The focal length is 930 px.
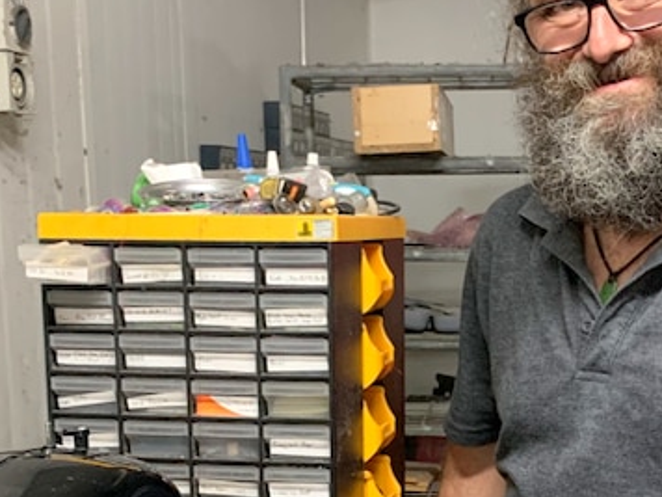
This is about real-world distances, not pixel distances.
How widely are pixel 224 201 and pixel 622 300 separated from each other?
66cm

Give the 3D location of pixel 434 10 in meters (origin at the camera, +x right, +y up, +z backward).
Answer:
(0.46, 1.05, -4.17)

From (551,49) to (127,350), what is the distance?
712 mm

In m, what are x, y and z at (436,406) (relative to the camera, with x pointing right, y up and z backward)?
(0.32, -0.48, -2.78)

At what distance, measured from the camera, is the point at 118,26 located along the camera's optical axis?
214 centimetres

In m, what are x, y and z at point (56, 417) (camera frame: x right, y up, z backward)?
(-0.38, -0.24, -1.36)

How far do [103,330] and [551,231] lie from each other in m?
0.64

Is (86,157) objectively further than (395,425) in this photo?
Yes

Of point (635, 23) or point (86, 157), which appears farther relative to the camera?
point (86, 157)

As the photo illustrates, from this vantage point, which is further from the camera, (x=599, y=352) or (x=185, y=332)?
(x=185, y=332)

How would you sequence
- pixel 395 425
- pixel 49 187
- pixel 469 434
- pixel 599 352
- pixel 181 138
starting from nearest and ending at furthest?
pixel 599 352
pixel 469 434
pixel 395 425
pixel 49 187
pixel 181 138

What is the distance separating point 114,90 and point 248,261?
3.14ft

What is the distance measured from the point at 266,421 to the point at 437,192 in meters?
2.85

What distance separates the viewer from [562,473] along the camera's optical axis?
1.00m

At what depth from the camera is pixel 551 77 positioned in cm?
110

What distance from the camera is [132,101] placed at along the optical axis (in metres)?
2.21

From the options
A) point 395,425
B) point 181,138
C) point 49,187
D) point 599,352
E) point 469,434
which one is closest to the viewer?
point 599,352

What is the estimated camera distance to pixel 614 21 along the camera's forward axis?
1.02m

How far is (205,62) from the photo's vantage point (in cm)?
262

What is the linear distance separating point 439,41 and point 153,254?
3.06 meters

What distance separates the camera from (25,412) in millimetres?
1815

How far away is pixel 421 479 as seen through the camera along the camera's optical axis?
248 centimetres

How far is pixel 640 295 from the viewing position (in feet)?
3.24
